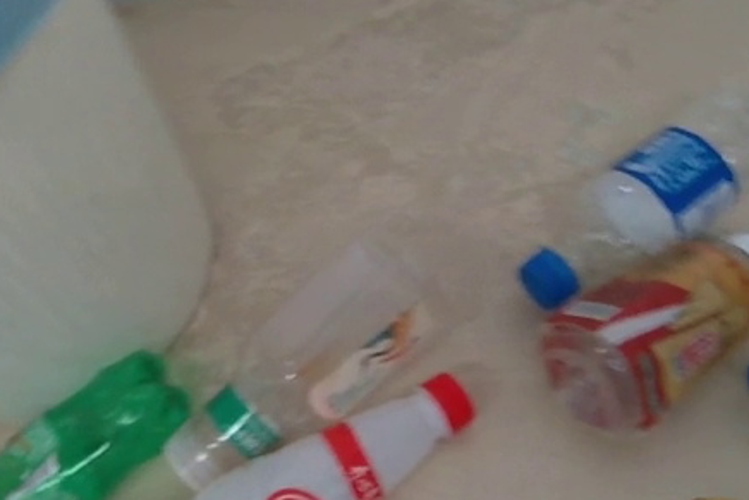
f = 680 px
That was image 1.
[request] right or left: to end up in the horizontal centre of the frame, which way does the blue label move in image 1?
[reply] left
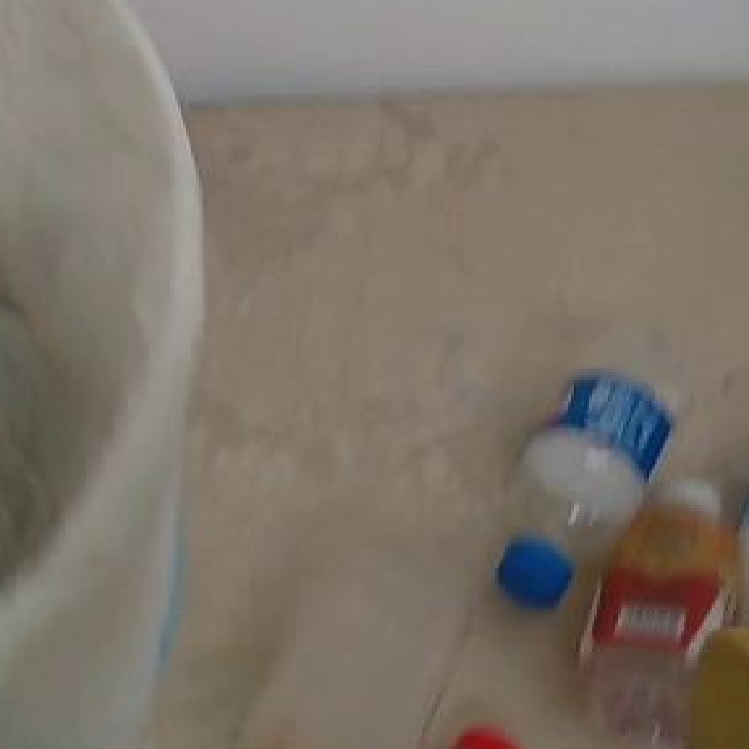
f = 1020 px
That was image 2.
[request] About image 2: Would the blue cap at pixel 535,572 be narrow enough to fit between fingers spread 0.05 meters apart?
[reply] Yep.
